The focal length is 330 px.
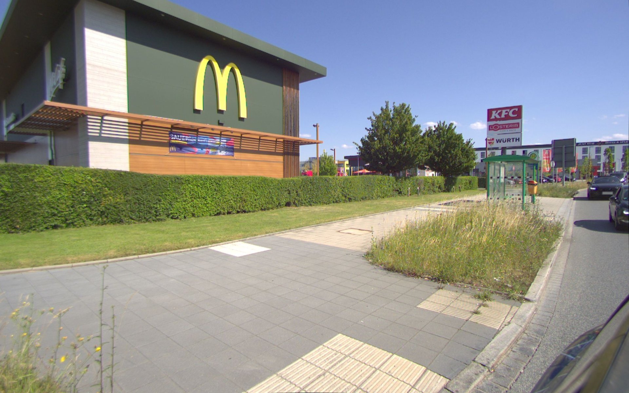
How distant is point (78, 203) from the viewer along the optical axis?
895 centimetres

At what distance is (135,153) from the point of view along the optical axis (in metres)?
15.3

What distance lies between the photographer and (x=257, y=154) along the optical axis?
2081cm

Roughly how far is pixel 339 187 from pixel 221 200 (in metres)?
7.11

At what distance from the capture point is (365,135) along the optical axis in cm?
2372

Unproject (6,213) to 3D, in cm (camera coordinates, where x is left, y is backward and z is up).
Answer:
(757, -810, -49)

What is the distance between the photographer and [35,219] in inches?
330

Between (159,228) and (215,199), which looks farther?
(215,199)

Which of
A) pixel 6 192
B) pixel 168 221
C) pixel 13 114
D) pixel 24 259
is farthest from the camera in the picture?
pixel 13 114

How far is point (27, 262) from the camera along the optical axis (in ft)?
17.5

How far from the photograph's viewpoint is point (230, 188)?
12.1 m

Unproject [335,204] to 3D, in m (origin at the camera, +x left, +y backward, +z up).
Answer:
(-1.27, -16.20, -0.55)

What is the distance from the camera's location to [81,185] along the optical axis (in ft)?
29.2

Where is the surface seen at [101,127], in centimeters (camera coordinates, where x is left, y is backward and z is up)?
(916, -1423, 274)

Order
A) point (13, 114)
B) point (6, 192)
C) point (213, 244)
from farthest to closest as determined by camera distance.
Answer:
point (13, 114)
point (6, 192)
point (213, 244)

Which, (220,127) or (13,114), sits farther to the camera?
(13,114)

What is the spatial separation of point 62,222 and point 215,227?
4.02 meters

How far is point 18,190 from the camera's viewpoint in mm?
8112

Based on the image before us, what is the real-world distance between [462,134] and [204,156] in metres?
23.1

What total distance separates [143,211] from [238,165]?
9810 mm

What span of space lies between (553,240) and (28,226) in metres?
13.3

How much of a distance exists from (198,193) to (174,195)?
831 millimetres

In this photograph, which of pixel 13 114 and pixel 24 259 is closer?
pixel 24 259
